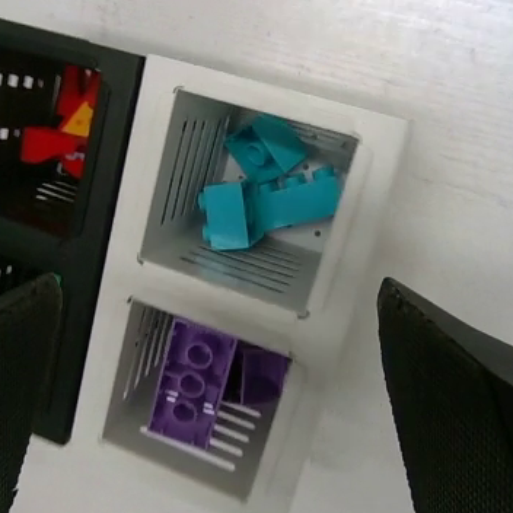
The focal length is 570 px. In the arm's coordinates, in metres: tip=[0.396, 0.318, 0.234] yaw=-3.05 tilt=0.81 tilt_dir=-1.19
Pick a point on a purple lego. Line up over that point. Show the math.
Purple lego: at (197, 366)
Spot straight below the gripper: (315, 222)
Gap right in the picture ≈ -0.046 m
Gap up in the picture ≈ -0.064 m
Picture right, in the arm's axes = (cos(yaw), sin(yaw)) = (cos(-3.05), sin(-3.05)) = (-0.996, -0.091)
Picture up, in the arm's axes = (-sin(yaw), cos(yaw)) = (0.091, -0.996)
Move = gap right × picture right + gap up × picture up = -0.046 × (-0.996, -0.091) + (-0.064) × (0.091, -0.996) = (0.040, 0.068) m
Goal = tip + move = (0.396, 0.318) + (0.040, 0.068) = (0.436, 0.386) m
Distance to move = √(0.040² + 0.068²) = 0.079 m
Lined up already (within 0.02 m)? 0.079 ≥ 0.02, so no
